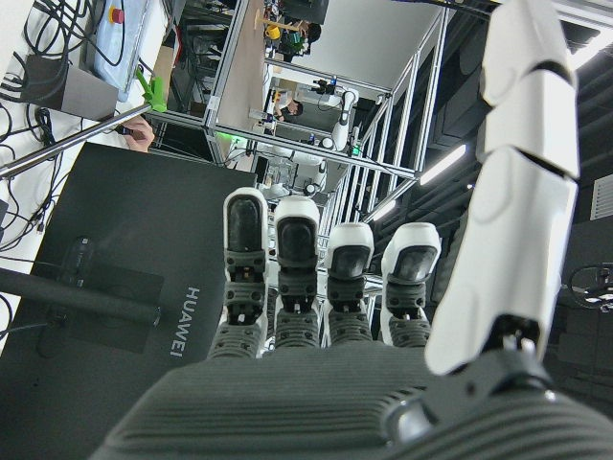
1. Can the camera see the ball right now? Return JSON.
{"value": false}
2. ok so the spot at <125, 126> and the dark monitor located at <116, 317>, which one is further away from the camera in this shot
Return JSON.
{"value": "spot at <125, 126>"}
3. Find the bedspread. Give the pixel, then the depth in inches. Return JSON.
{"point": null, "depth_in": null}
